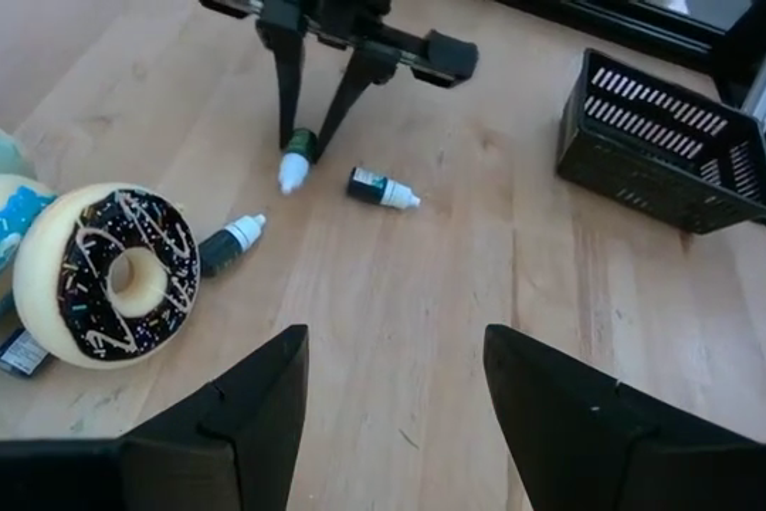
**Question:** To bring the camera into contact with one of the small bottle seen at x=372, y=189 or the chocolate-iced doughnut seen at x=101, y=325, which needs more travel? Answer in JSON.
**Answer:** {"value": "the small bottle"}

**Question:** In this photo, which edge of the small bottle seen at x=372, y=189 faces toward the chocolate-iced doughnut: right or left? Answer in JSON.
**Answer:** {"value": "left"}

**Question:** Would a robot that believes the small bottle seen at x=372, y=189 is further right than the chocolate-iced doughnut in this view be mistaken? Answer in JSON.
**Answer:** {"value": "no"}

**Question:** Does the chocolate-iced doughnut fall short of being as close to the camera as the small bottle seen at x=372, y=189? Answer in JSON.
**Answer:** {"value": "no"}

